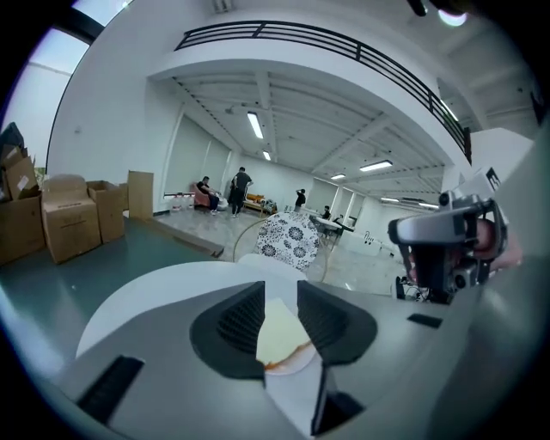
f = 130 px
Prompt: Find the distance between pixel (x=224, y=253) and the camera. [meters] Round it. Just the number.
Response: 2.1

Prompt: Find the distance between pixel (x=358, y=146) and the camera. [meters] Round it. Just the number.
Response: 2.7

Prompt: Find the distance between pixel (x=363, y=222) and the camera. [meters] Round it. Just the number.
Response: 5.0

